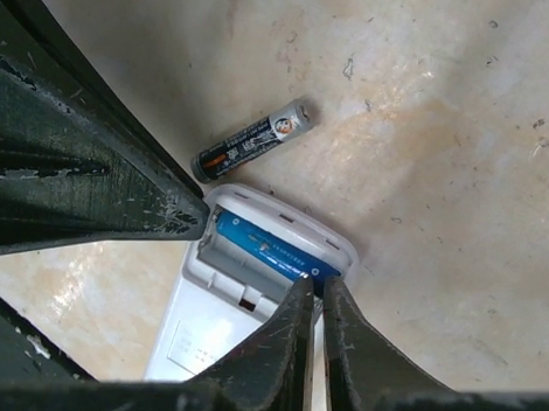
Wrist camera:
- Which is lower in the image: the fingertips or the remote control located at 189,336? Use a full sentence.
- The remote control located at 189,336 is lower in the image.
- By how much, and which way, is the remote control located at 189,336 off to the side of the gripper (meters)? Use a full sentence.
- The arm's lateral step to align the jaws with the remote control located at 189,336 is 0.045 meters to the left.
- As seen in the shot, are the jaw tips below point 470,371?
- No.
